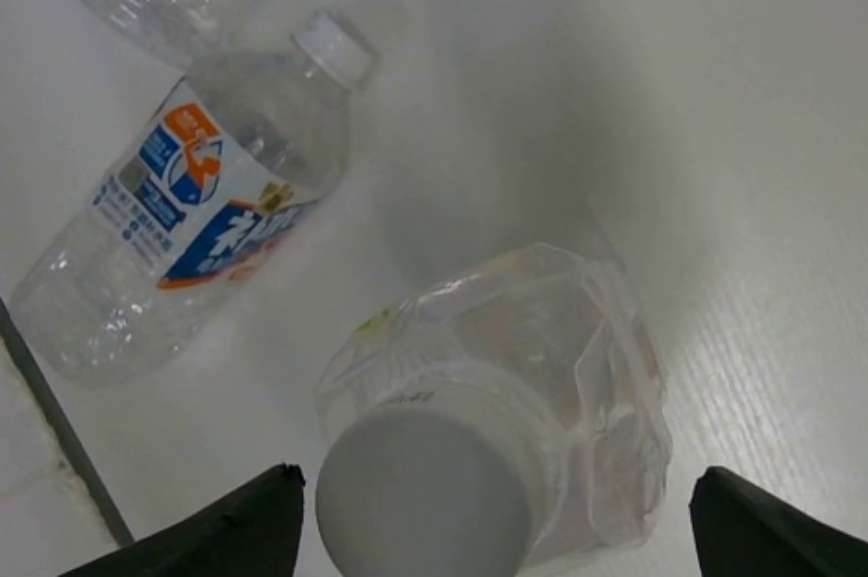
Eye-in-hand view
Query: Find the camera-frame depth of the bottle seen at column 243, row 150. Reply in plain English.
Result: The scene depth at the bottle seen at column 243, row 150 is 28.8 centimeters.
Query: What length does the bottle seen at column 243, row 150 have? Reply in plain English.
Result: Lengthwise, the bottle seen at column 243, row 150 comes in at around 19.3 centimeters.
